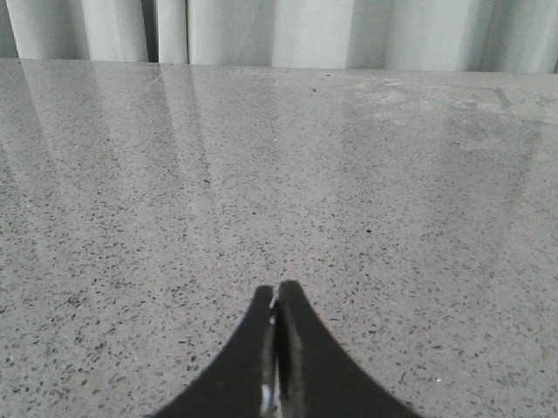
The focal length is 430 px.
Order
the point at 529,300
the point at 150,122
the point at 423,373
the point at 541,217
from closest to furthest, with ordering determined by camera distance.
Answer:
the point at 423,373 < the point at 529,300 < the point at 541,217 < the point at 150,122

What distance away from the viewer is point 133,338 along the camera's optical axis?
193mm

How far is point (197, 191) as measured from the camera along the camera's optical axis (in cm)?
30.7

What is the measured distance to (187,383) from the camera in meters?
0.17

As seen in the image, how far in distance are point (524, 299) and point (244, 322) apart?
0.607 feet

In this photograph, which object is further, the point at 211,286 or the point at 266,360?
the point at 211,286

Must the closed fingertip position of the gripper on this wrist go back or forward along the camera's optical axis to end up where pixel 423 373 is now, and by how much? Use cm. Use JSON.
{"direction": "forward", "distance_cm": 6.3}

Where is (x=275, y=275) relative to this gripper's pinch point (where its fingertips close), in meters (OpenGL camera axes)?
(-0.003, -0.009, -0.114)

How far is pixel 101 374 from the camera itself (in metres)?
0.18

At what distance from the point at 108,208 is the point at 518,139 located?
358mm

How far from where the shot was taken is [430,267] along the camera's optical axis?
23.8 cm

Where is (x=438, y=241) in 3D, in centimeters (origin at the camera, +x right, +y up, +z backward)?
(9.8, -2.6, -26.0)

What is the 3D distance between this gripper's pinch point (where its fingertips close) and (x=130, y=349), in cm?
10.3

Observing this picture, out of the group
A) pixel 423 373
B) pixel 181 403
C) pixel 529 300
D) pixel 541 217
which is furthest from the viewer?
pixel 541 217

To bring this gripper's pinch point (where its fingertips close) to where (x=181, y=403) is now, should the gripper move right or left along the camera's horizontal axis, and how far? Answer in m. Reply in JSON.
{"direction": "left", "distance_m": 0.017}

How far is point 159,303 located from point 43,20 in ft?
1.94

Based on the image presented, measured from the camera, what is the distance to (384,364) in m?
0.18

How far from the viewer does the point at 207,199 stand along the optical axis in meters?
0.30

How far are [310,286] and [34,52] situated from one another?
623 millimetres

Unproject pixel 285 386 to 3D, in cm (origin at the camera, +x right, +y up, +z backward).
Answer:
(0.2, -3.7, -8.5)

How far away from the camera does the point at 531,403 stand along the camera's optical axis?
0.17 meters

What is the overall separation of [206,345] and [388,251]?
11.8 centimetres

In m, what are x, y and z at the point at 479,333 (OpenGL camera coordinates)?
(0.093, -0.062, -0.198)

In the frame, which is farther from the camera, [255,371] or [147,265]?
[147,265]

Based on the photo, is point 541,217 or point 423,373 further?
point 541,217

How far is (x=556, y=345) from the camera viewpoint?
0.633 feet

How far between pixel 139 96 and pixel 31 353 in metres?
0.37
